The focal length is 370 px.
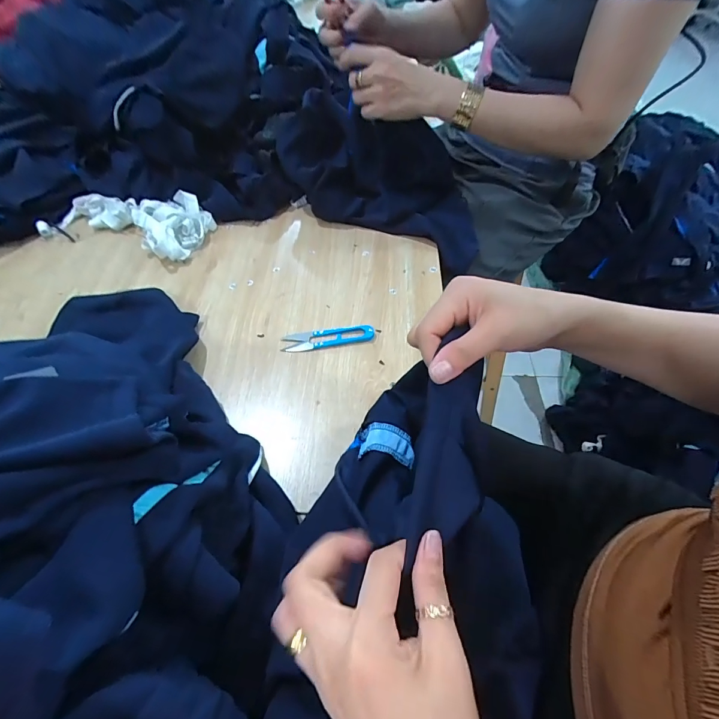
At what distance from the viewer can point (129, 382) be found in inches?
12.28

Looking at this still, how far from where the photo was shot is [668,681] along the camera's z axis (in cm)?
24.4

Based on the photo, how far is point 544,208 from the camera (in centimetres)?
61.1

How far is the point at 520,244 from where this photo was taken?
2.004 ft

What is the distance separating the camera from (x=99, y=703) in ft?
0.543

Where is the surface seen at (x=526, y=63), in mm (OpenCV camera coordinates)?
(239, -424, 530)

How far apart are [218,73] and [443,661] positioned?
0.855 metres

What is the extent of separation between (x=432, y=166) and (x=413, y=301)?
0.273m

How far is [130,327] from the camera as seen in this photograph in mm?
482

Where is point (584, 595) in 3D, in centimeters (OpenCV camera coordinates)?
(19.1, 20.0, 31.4)

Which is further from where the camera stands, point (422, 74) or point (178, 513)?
point (422, 74)

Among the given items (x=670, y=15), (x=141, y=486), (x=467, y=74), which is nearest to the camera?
(x=141, y=486)

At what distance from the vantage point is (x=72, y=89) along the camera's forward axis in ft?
2.125

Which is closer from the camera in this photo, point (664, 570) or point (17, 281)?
point (664, 570)

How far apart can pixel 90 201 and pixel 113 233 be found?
0.082 meters

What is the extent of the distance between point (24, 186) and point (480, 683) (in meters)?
0.928

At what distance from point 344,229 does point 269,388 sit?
31.2 centimetres

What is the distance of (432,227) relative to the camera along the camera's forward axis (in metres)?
0.583

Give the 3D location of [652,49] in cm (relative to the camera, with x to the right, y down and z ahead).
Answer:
(33.4, -35.3, 42.1)

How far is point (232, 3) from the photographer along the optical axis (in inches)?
28.46

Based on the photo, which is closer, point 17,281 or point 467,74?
point 17,281

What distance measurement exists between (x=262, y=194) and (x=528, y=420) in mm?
1086

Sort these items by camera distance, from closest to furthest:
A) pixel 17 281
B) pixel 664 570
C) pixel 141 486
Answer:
pixel 141 486
pixel 664 570
pixel 17 281
